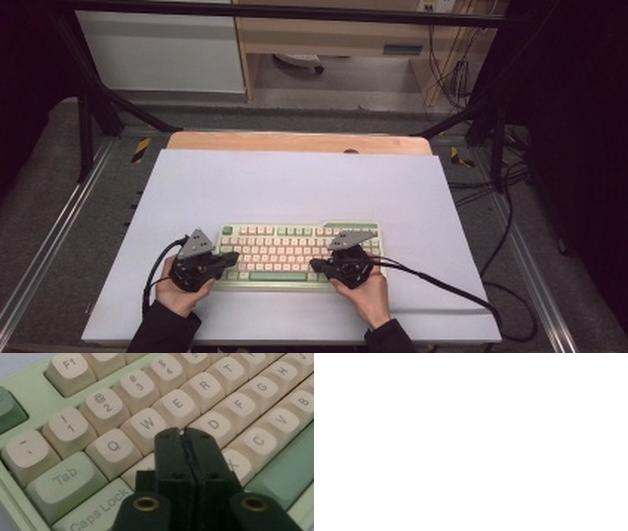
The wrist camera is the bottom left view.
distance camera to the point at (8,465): 12.4 centimeters
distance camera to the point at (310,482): 14.1 centimeters
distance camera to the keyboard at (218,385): 15.7 centimeters
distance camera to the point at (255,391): 15.7 centimeters
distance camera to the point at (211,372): 16.3 centimeters
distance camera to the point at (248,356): 17.0 centimeters
